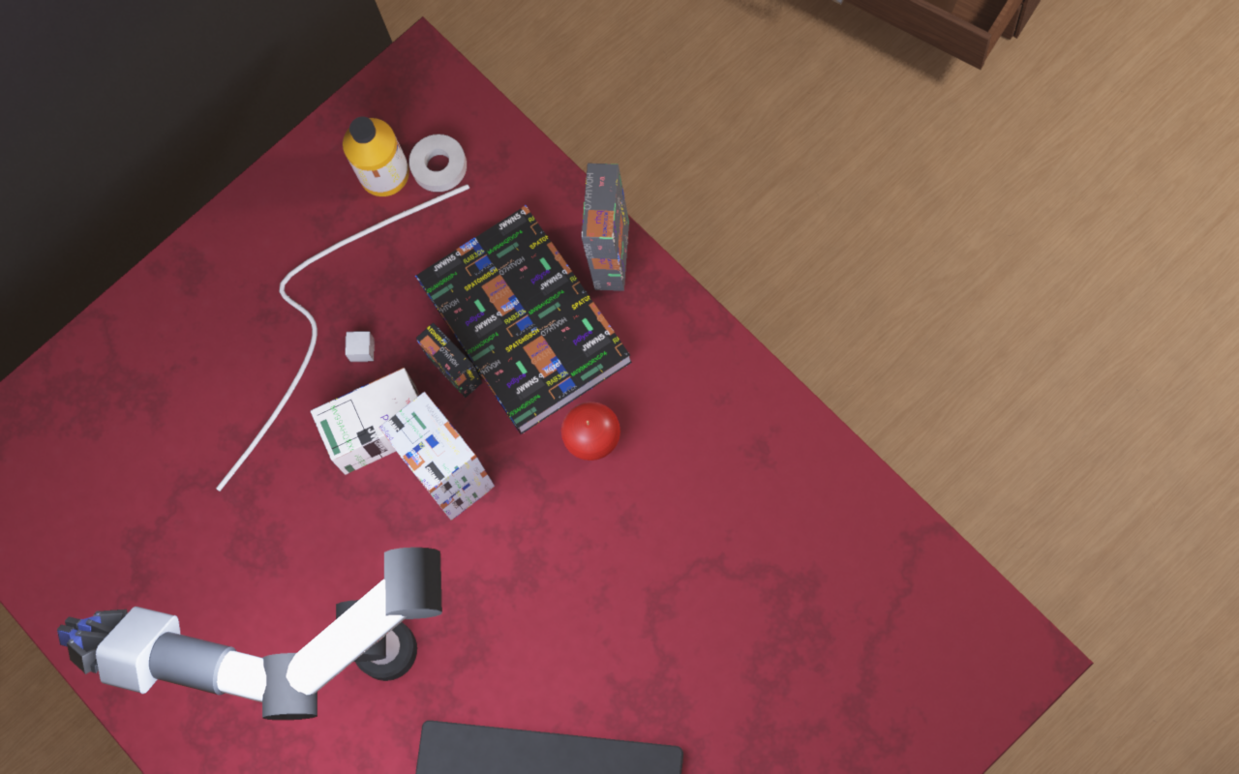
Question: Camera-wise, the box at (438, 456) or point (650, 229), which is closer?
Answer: box at (438, 456)

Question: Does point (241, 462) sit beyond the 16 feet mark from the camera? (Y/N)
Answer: N

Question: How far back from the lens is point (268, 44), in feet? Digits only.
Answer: 8.1

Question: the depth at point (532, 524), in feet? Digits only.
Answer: 7.1

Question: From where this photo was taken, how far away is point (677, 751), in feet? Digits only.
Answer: 6.8

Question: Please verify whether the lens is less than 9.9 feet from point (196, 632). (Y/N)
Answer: Y

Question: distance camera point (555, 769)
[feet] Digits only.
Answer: 6.8

